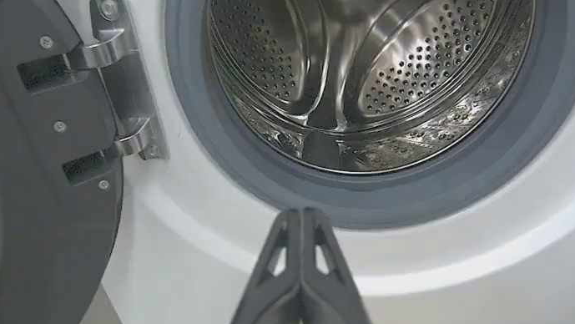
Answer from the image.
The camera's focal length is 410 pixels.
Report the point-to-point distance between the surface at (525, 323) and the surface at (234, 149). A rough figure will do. Around 39 centimetres.
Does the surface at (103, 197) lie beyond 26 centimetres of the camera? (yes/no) Yes.
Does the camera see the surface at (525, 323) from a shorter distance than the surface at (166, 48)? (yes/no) No.
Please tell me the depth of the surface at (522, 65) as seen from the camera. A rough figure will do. Around 37 centimetres.
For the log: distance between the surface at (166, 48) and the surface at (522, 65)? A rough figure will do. Around 31 centimetres.
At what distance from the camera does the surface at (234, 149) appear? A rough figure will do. Around 39 centimetres.
